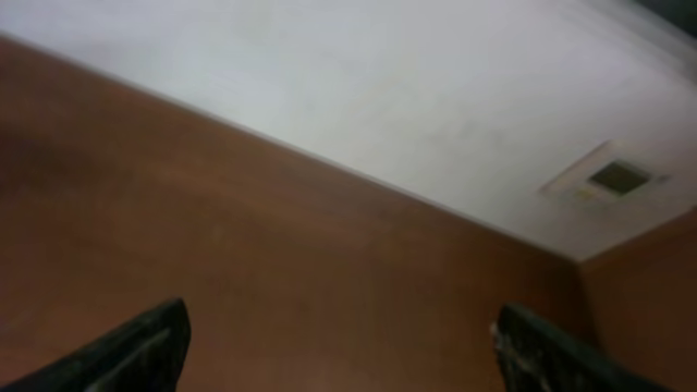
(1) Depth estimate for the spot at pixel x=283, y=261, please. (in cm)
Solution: It's 49.4 centimetres away.
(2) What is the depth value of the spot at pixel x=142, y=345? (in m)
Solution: Estimated at 0.073 metres.
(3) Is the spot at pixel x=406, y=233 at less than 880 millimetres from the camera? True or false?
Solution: True.
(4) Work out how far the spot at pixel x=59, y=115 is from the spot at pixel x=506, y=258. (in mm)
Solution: Roughly 771 millimetres in a straight line.
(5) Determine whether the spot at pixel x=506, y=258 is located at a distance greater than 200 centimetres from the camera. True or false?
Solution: False.
